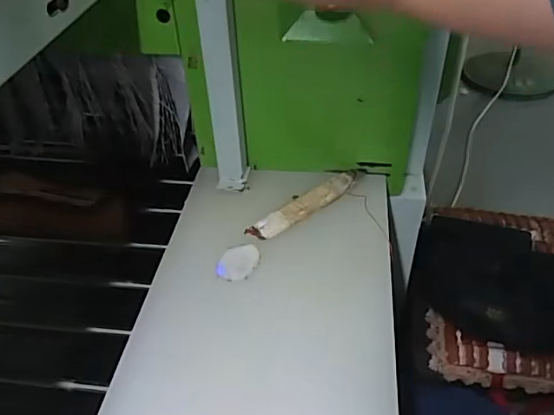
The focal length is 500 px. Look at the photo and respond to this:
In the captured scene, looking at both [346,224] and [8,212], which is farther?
[8,212]

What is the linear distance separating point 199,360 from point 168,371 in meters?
0.03

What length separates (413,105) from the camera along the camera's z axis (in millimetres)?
606

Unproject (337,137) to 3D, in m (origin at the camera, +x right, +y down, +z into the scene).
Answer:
(0.077, -0.089, 0.637)

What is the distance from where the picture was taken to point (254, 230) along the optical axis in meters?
0.55

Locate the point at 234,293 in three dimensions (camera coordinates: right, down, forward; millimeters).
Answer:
(-42, 84, 493)

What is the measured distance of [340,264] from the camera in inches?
20.37

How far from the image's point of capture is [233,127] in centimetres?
59.4

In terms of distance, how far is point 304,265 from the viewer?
517 mm

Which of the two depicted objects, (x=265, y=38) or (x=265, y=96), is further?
(x=265, y=96)

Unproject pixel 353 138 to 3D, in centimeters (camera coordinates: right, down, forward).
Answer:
(9.8, -8.8, 63.8)

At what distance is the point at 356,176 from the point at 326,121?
0.256ft

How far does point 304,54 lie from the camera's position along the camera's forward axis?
54.4cm

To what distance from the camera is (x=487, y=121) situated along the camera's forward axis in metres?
1.43

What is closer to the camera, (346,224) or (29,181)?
(346,224)

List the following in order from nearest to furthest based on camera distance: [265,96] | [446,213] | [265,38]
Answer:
[265,38] < [265,96] < [446,213]

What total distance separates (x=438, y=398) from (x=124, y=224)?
45.0 cm

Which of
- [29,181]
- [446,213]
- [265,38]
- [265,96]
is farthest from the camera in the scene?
[446,213]

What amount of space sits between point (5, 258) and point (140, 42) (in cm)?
32.1

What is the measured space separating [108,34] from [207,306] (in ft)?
0.99

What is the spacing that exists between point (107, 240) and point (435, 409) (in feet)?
1.48

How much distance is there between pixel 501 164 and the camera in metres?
1.50

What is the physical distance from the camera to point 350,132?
63.2 cm
